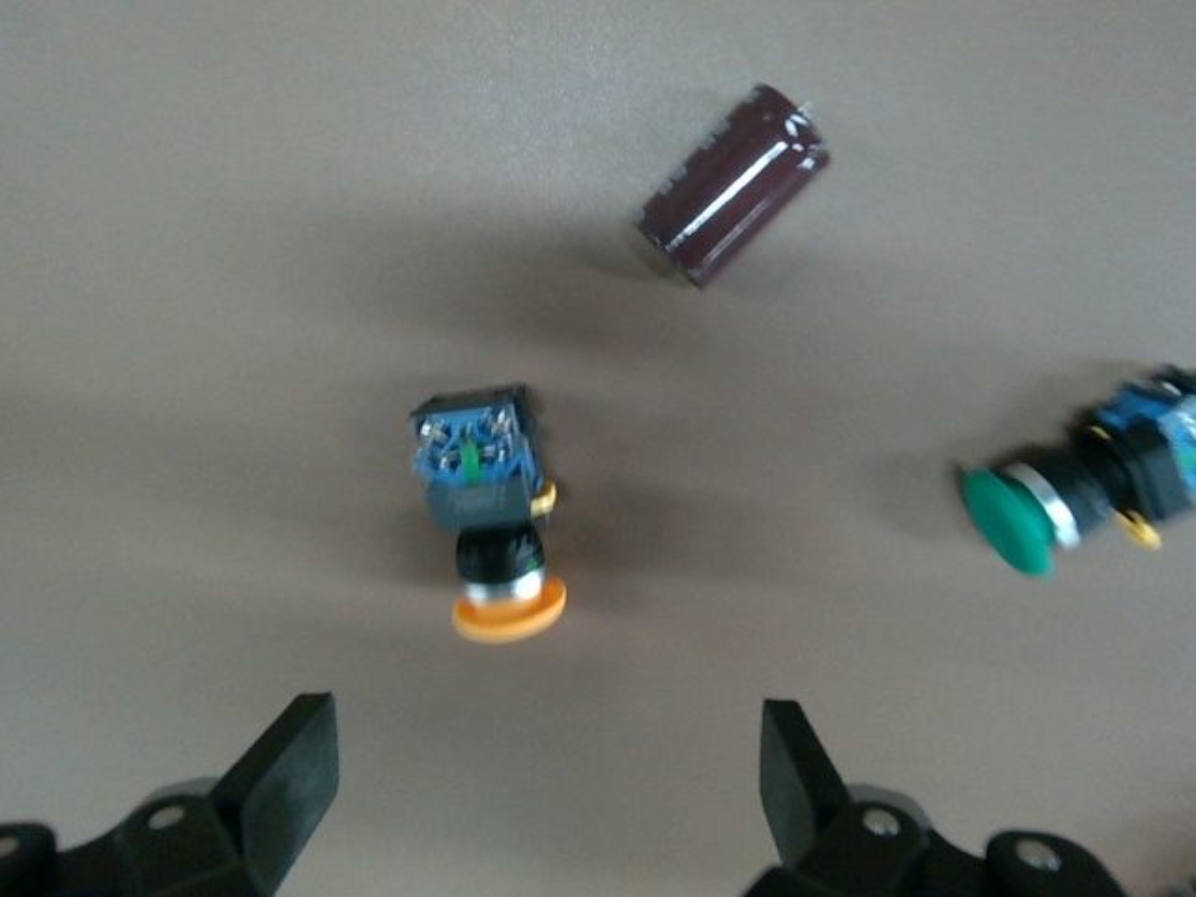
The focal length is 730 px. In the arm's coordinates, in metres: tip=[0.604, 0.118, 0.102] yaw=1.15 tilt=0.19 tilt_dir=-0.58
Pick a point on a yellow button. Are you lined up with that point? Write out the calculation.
Yellow button: at (490, 524)
Where the gripper would land: (578, 532)
Gap right in the image ≈ -0.026 m
Gap up in the image ≈ 0.014 m
Image right, in the arm's axes = (cos(yaw), sin(yaw)) = (cos(1.15), sin(1.15)) = (0.408, 0.913)
Image up, in the arm's axes = (-sin(yaw), cos(yaw)) = (-0.913, 0.408)
Move = gap right * image right + gap up * image up = -0.026 * (0.408, 0.913) + 0.014 * (-0.913, 0.408) = (-0.023, -0.018) m
Target = tip + move = (0.604, 0.118) + (-0.023, -0.018) = (0.581, 0.100) m
Distance to move = sqrt((-0.023)^2 + (-0.018)^2) = 0.029 m
Lined up (within 0.02 m)? 0.029 >= 0.02, so no
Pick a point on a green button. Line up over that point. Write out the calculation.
Green button: at (1025, 516)
Where the gripper would land: (578, 532)
Gap right in the image ≈ 0.143 m
Gap up in the image ≈ 0.016 m
Image right, in the arm's axes = (cos(yaw), sin(yaw)) = (cos(1.15), sin(1.15)) = (0.408, 0.913)
Image up, in the arm's axes = (-sin(yaw), cos(yaw)) = (-0.913, 0.408)
Move = gap right * image right + gap up * image up = 0.143 * (0.408, 0.913) + 0.016 * (-0.913, 0.408) = (0.044, 0.137) m
Target = tip + move = (0.604, 0.118) + (0.044, 0.137) = (0.648, 0.255) m
Distance to move = sqrt(0.044^2 + 0.137^2) = 0.144 m
Lined up before moving (within 0.02 m)? 0.144 >= 0.02, so no
